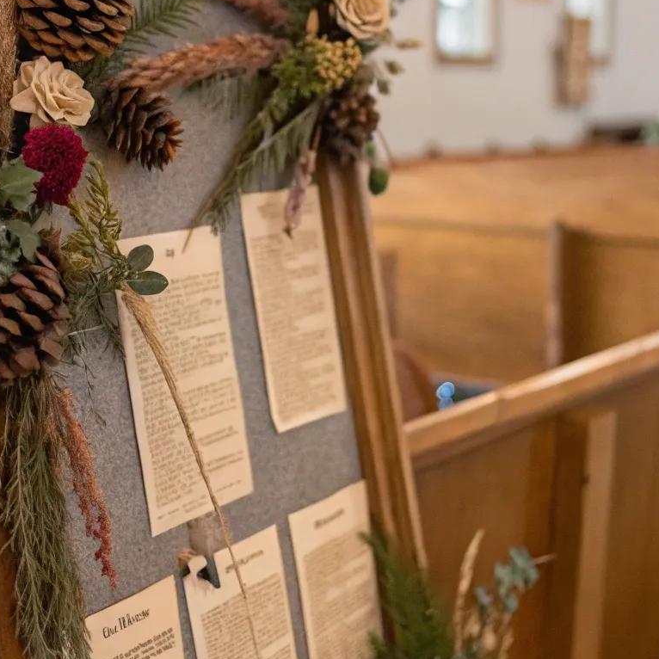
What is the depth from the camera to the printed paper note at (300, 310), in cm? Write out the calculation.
Edge pixels: (275, 190), (309, 424)
Real size parallel to the image plane ≈ 26.5 cm
Apparent size = √((309 - 275)² + (424 - 190)²) = 236 px
Focal length ≈ 1180 px
Depth = focal length × real size / apparent size = 1180 × 26.5 / 236 = 132.5 cm
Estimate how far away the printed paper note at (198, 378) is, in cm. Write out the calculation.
Edge pixels: (161, 233), (200, 518)
Real size parallel to the image plane ≈ 28.5 cm
Apparent size = √((200 - 161)² + (518 - 233)²) = 288 px
Depth = focal length × real size / apparent size = 1180 × 28.5 / 288 = 116.8 cm
